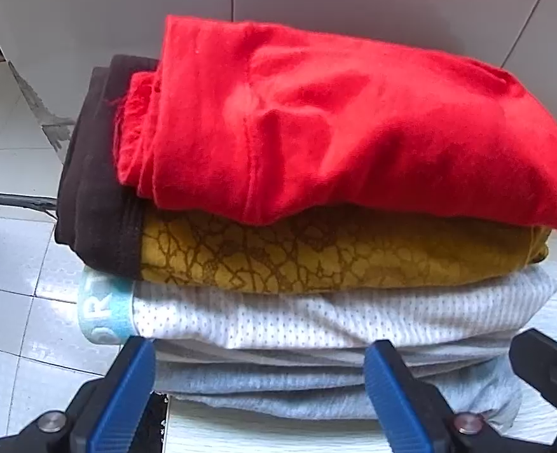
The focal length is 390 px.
Estimate the true distance between the point at (273,435) and the point at (183,46). Use a full sentence.
Answer: distance from the point at (273,435) to the point at (183,46) is roughly 8.2 in
Range to the point at (110,105)? Use a full sentence.
Answer: Looking through the camera, the point at (110,105) is about 5.7 in away.
How much further from the camera does the point at (6,336) appear to be than the point at (425,71)? Use a full sentence.
Answer: How much farther the point at (6,336) is than the point at (425,71) from the camera: 32.3 in.
Does the point at (34,167) appear closer to the camera than the point at (55,428) in this picture? Write 1 for yes and 0 for no.
Answer: 0
which one is more distant the point at (273,435) or the point at (183,46)
Use a full sentence.
Answer: Of the two, the point at (273,435) and the point at (183,46), the farther is the point at (273,435).
Estimate how far the point at (425,71) lies from the point at (55,428) in the physical scene. Use a full sentence.
Answer: The estimated distance from the point at (425,71) to the point at (55,428) is 6.7 in.
